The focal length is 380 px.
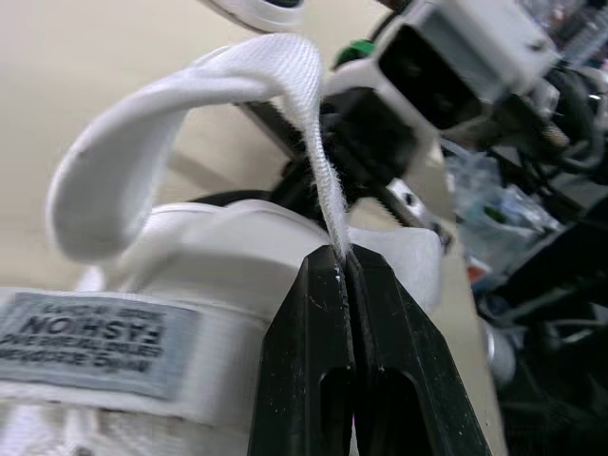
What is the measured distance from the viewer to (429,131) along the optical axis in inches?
6.38

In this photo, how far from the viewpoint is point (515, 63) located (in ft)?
0.38

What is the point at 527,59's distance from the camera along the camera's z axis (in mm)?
116

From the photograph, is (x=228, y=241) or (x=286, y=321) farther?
(x=228, y=241)

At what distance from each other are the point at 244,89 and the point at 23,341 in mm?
66

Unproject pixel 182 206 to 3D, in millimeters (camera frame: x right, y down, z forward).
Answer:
(-40, -7, 122)

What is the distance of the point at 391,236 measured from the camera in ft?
0.45

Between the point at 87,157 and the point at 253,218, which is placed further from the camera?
the point at 253,218

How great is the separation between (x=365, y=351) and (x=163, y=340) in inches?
1.50

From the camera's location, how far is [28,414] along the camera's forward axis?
0.07m

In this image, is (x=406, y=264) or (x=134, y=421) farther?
(x=406, y=264)

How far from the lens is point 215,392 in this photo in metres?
0.07

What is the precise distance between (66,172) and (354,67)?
14.0cm

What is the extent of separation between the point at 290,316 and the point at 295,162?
107 mm

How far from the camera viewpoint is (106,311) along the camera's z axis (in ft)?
0.25

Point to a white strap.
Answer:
(284, 72)

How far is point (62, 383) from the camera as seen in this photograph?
0.07 metres

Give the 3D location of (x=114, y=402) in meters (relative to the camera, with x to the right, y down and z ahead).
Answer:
(-0.035, 0.032, 0.067)
